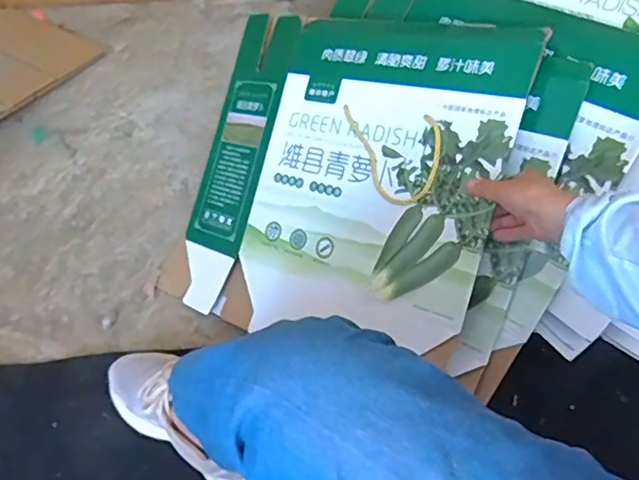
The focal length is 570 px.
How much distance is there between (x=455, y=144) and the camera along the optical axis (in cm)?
65.9

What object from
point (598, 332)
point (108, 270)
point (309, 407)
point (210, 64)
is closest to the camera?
point (309, 407)

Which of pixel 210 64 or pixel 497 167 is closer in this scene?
pixel 497 167

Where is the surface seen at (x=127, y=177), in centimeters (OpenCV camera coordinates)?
(-32.6, -10.6, 98.4)

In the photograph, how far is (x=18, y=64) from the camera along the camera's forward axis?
1097mm

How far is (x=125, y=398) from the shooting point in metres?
0.738

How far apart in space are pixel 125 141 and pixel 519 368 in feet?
2.452

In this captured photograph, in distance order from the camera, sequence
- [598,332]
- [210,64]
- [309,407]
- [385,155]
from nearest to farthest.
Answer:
1. [309,407]
2. [598,332]
3. [385,155]
4. [210,64]

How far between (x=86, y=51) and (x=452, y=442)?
3.560 feet

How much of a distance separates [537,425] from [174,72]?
2.847ft

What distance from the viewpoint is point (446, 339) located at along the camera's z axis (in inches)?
25.18

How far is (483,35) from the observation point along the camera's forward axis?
669 mm

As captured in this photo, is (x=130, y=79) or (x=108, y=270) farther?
(x=130, y=79)

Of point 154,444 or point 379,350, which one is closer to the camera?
point 379,350

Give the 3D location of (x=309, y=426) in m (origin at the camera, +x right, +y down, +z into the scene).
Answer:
(-0.005, 0.102, 0.316)

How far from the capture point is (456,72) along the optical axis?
67.2 cm

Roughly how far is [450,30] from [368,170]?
19.9cm

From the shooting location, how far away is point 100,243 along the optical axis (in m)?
0.915

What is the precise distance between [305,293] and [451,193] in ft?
0.756

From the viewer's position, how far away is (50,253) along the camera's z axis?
0.917m

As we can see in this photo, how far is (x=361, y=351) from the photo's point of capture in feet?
1.091

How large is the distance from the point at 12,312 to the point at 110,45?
567mm

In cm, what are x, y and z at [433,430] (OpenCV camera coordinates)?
(6.3, 10.5, 31.7)
